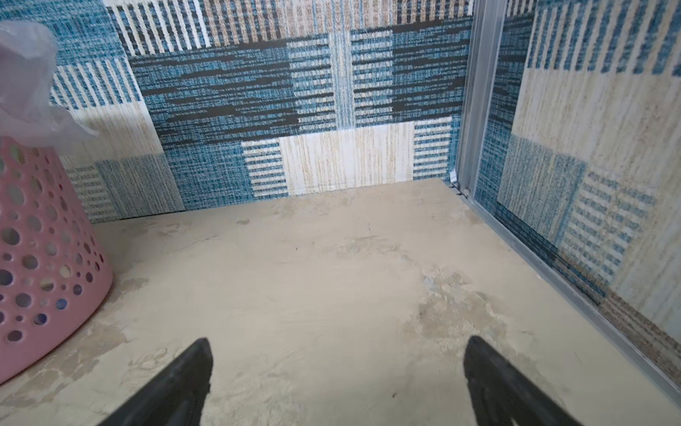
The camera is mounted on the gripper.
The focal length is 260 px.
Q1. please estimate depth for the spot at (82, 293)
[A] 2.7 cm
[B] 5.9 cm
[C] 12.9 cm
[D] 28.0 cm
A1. [D]

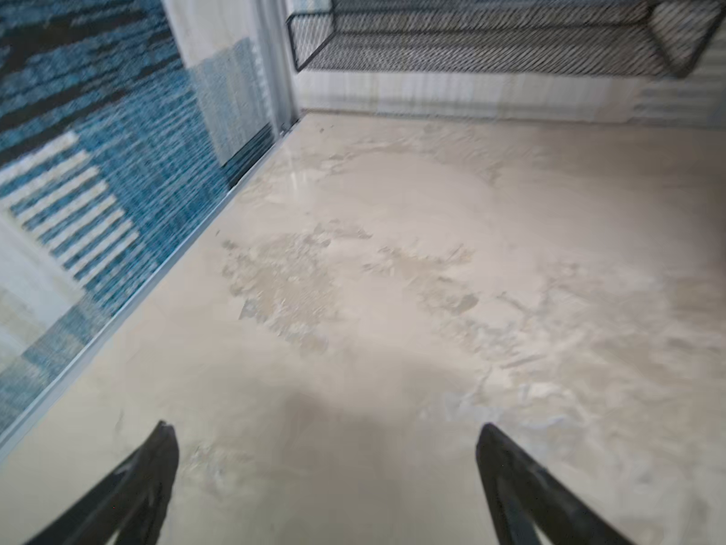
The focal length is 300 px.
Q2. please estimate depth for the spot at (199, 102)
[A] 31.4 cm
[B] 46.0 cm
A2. [A]

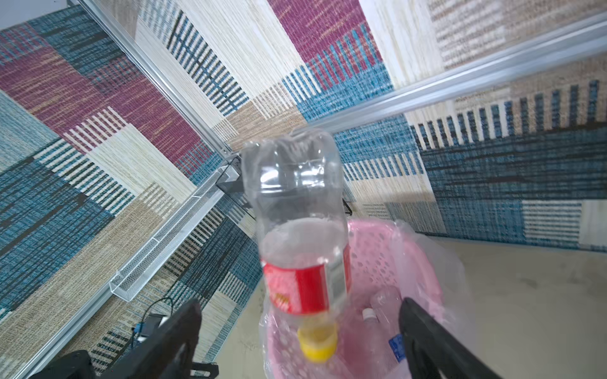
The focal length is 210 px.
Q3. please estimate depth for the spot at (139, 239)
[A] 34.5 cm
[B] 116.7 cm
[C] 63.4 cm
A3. [C]

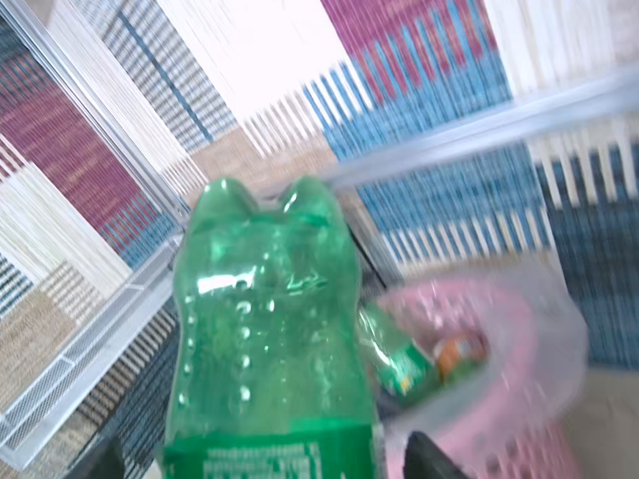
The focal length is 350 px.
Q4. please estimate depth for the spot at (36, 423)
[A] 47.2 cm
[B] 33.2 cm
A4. [A]

